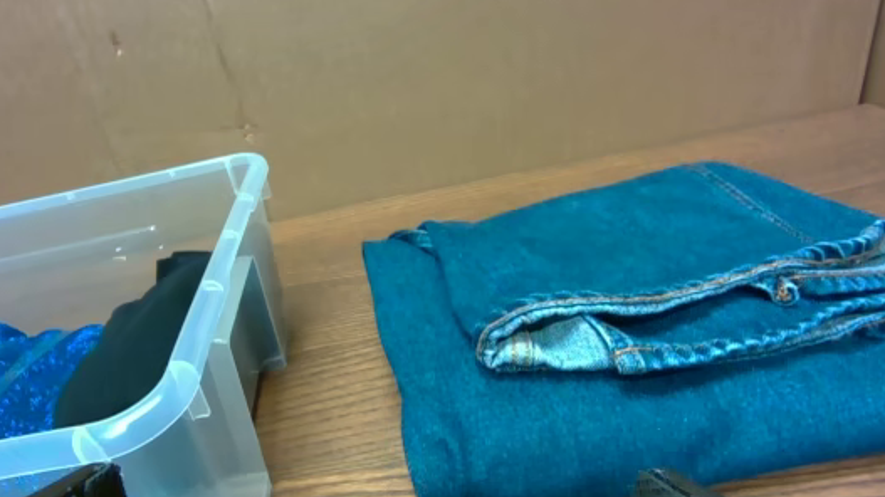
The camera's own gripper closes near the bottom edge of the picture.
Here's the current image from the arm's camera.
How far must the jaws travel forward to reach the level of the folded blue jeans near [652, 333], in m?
Something like 0.181 m.
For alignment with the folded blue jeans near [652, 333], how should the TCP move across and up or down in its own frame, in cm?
You'd move 14.5 cm right and 6.6 cm down.
